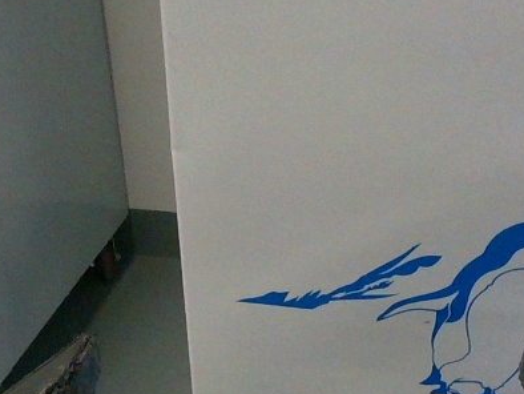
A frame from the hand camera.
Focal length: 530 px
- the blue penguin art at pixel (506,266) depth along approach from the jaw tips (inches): 6.5
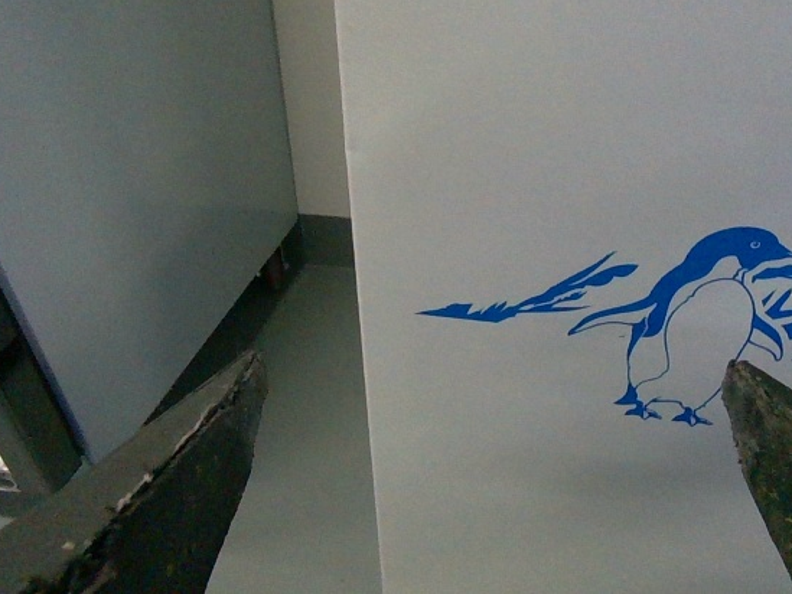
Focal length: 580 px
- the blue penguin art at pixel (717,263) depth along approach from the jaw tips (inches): 6.5
